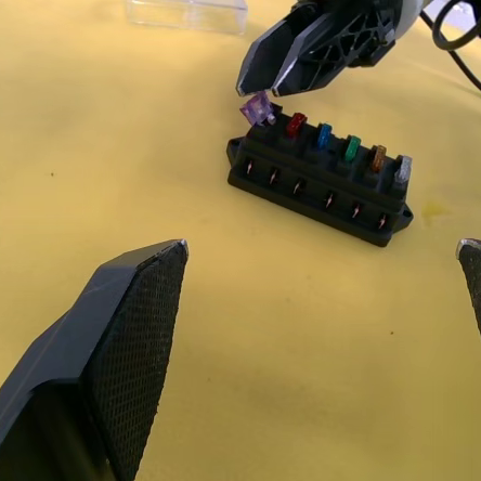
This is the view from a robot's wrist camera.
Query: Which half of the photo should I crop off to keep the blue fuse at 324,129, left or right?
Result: left
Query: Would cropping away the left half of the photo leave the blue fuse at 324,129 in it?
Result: yes
